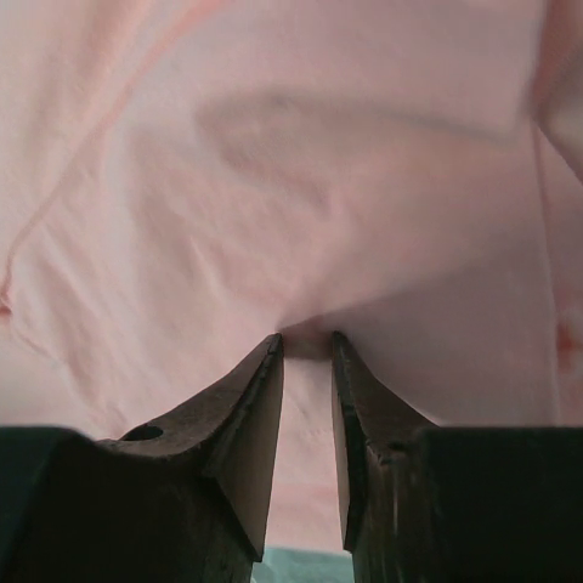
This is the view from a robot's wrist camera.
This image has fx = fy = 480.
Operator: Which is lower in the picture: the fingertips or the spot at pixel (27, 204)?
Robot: In the picture, the fingertips appear lower than the spot at pixel (27, 204).
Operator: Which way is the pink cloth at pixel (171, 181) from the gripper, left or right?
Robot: For the pink cloth at pixel (171, 181), it's left.
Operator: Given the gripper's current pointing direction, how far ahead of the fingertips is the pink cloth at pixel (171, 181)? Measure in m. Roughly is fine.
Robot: 0.03 metres ahead.
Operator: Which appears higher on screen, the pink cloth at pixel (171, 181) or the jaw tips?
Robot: In the picture, the pink cloth at pixel (171, 181) appears higher than the jaw tips.
